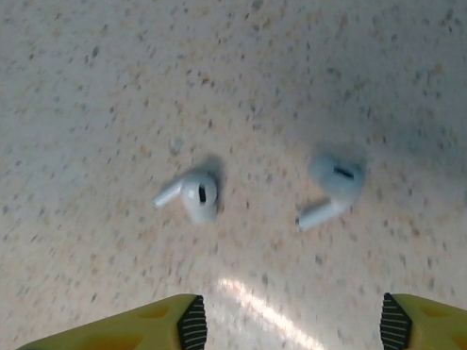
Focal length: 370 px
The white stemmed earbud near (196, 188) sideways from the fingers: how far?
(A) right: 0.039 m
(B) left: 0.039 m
(B) left: 0.039 m
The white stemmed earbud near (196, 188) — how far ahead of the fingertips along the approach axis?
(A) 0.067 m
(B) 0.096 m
(A) 0.067 m
